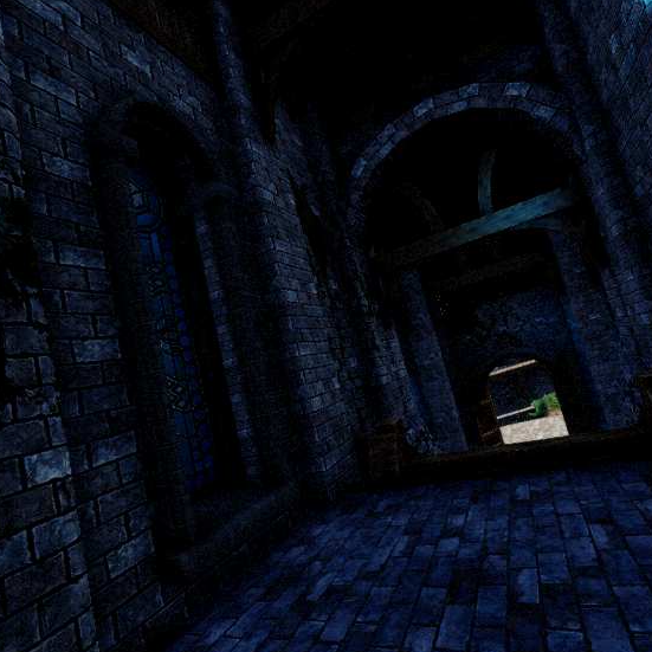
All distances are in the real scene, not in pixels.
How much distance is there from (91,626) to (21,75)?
390cm

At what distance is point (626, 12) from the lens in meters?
3.71

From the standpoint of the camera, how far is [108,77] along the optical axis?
12.6 feet

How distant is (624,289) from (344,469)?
560 cm

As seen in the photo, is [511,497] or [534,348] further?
[534,348]

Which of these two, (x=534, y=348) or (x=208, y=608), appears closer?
(x=208, y=608)

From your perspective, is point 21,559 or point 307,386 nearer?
point 21,559

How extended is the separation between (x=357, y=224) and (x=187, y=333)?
16.3 ft

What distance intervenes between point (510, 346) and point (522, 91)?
10623 mm

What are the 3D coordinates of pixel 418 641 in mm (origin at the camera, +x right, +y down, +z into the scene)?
(519, 1765, 2077)

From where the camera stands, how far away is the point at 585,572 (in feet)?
7.38

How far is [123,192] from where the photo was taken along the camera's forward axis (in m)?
3.29

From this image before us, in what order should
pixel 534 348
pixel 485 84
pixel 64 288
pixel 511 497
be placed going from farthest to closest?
pixel 534 348, pixel 485 84, pixel 511 497, pixel 64 288

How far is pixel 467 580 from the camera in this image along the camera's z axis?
2493mm

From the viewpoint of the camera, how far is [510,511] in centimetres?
329

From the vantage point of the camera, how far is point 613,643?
1.72 m

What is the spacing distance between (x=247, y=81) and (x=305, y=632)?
6.75m

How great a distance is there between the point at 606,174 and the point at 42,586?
802cm

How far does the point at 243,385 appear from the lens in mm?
4217

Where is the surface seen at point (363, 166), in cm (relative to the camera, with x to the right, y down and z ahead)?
(81, -334, 791)

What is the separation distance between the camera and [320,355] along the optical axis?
5473 mm

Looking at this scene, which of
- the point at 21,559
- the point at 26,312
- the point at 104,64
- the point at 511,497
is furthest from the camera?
the point at 104,64

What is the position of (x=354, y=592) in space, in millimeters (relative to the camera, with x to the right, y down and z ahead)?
(211, 1931, 2723)
